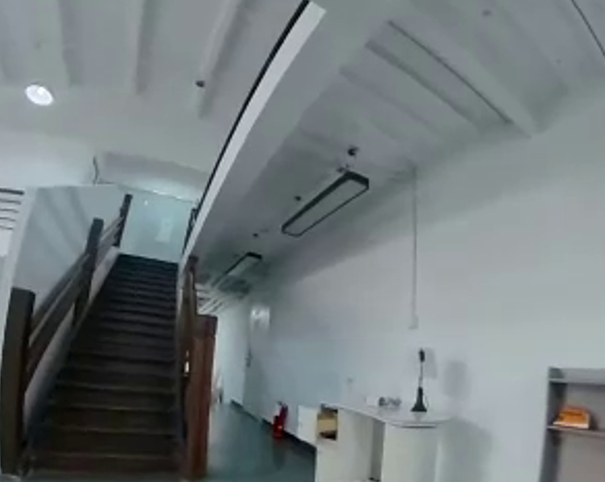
Say the depth of the spot at pixel (527, 145). Maybe 1.69 m.
Going by depth from the camera, is the spot at pixel (402, 431) the nearer one relative to the spot at pixel (411, 329)? Yes
From this vantage point, how far off is the spot at pixel (363, 216)? Around 3.12 m.
Which one is more distant from the lens: the spot at pixel (376, 294) or the spot at pixel (477, 272)? The spot at pixel (376, 294), by depth.
